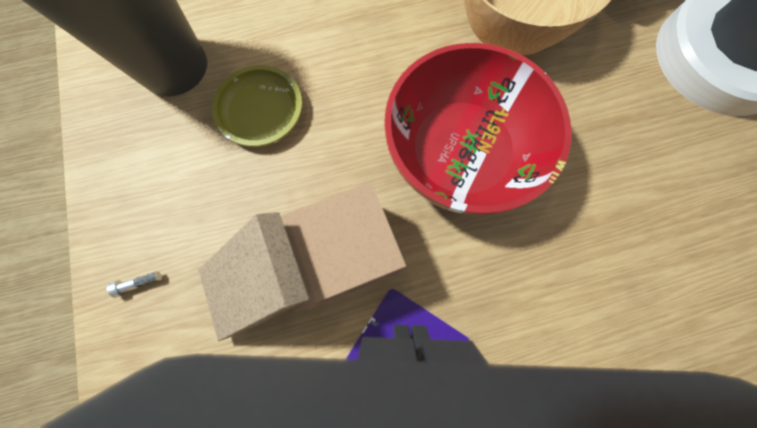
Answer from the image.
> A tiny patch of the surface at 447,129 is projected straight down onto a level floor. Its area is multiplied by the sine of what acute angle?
90 degrees.
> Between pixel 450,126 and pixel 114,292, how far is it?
9 in.
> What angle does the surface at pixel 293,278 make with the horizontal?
45 degrees.
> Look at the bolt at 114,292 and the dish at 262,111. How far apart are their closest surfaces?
3 in.
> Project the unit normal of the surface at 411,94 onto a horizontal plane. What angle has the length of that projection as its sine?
64 degrees.
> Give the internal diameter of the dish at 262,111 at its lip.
2 in.
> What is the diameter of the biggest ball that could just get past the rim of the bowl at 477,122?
4 in.
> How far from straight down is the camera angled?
14 degrees.
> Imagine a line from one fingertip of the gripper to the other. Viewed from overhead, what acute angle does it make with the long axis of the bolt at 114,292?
20 degrees.
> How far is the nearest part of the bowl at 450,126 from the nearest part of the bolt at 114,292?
6 in.
